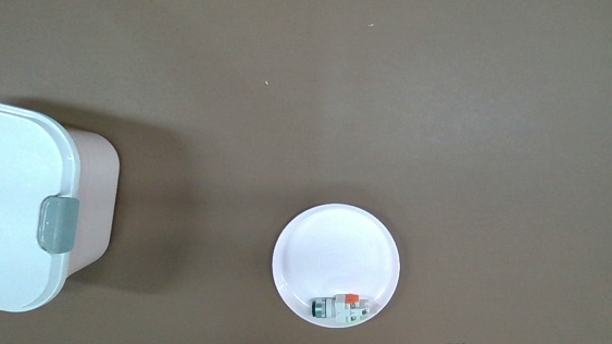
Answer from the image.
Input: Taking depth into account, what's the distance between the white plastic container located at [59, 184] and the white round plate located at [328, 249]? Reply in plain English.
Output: About 34.3 centimetres, straight-line.
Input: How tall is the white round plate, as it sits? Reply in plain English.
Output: It's 1.6 centimetres tall.
